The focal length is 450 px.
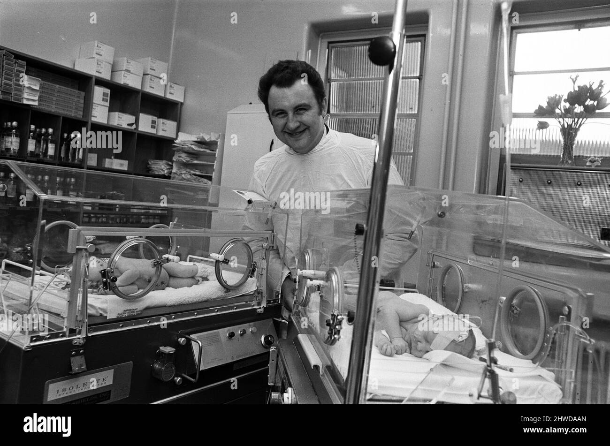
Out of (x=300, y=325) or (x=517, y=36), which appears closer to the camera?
(x=300, y=325)

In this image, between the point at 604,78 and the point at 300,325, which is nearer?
the point at 300,325

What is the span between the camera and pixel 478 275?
1.55m

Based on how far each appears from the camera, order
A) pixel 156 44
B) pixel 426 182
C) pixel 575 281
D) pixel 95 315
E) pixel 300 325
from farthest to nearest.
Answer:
pixel 156 44 > pixel 426 182 > pixel 300 325 > pixel 95 315 > pixel 575 281

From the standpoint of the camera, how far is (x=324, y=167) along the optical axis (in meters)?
2.19

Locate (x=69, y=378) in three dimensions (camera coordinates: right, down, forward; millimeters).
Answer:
(-606, 401, 1164)

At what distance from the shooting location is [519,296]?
1273mm

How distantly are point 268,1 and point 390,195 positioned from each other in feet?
11.9

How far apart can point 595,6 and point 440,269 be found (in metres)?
2.47

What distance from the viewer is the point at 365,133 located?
3.81 metres

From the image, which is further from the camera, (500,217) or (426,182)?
(426,182)

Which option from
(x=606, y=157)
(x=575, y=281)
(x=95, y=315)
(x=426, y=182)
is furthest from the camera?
(x=426, y=182)

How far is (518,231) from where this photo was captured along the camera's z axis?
1361mm

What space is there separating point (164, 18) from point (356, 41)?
225cm

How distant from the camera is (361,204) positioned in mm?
1229

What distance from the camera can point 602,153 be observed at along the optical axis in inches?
114

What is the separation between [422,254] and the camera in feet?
5.88

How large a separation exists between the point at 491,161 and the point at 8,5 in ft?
12.9

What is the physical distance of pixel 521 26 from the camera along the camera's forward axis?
3236 millimetres

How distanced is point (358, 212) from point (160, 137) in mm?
3837

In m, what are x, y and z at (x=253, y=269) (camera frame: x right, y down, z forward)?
(-0.20, 0.18, 1.75)

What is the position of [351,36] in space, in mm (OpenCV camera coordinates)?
(397, -1588, 3844)
